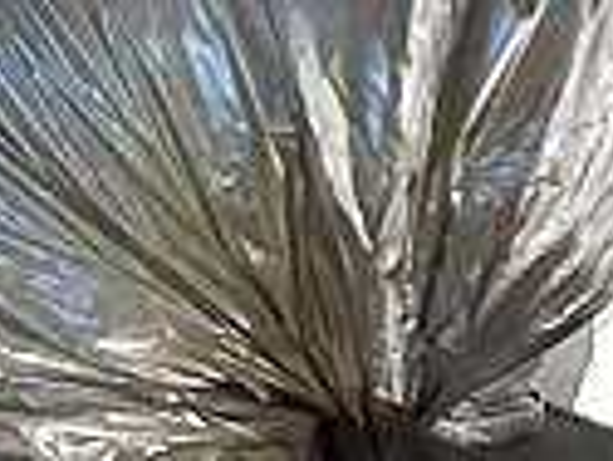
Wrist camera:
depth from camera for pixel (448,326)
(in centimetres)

~13.6 cm

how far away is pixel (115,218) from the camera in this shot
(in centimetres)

~13.4 cm

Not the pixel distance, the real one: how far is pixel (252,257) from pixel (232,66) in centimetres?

~5.6 cm

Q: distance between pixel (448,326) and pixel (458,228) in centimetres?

~3.0 cm

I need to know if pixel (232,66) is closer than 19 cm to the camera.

yes

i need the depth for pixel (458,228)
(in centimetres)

~13.2 cm

